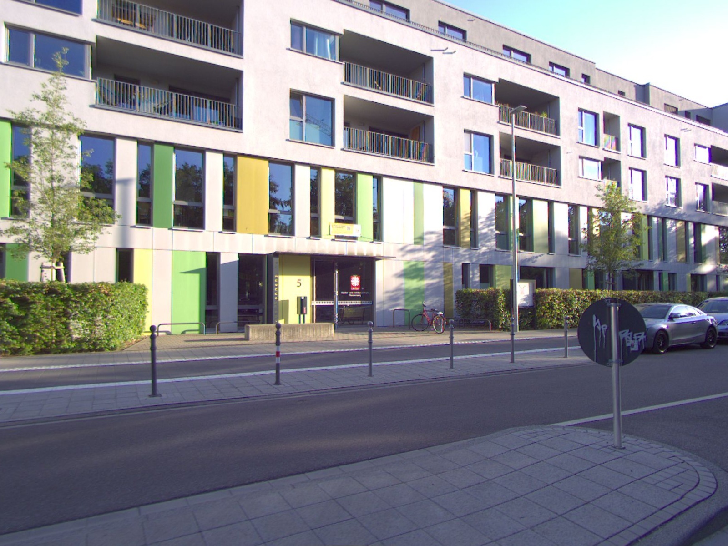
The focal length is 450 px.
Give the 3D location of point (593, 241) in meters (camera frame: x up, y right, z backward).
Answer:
(1.62, 12.51, -24.97)

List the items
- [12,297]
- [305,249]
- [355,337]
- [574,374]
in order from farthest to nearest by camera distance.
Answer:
[305,249], [355,337], [12,297], [574,374]

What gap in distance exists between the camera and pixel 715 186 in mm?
38501

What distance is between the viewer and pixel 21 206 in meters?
12.1

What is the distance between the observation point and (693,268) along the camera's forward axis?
34835 millimetres

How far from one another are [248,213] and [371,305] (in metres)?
6.71

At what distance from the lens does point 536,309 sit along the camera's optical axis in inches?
779

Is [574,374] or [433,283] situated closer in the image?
[574,374]

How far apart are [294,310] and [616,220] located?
1829 cm

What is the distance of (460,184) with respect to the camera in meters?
23.2

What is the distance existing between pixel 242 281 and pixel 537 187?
2642 centimetres

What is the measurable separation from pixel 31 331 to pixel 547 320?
18.7 meters

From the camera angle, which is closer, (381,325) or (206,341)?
(206,341)

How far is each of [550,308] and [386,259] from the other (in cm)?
746

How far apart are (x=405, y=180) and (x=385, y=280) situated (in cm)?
468

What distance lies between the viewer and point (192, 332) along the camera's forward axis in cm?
1530

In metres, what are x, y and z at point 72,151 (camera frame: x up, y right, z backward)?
(3.20, -8.00, -12.02)

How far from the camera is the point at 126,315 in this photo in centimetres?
1295

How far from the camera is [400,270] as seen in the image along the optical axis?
21.1 meters

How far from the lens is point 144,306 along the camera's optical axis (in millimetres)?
14639

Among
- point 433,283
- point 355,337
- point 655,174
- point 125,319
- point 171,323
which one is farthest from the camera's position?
point 655,174

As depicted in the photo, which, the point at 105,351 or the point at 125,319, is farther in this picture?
the point at 125,319

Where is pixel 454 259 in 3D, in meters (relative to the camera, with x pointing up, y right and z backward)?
(0.66, 4.58, -22.83)
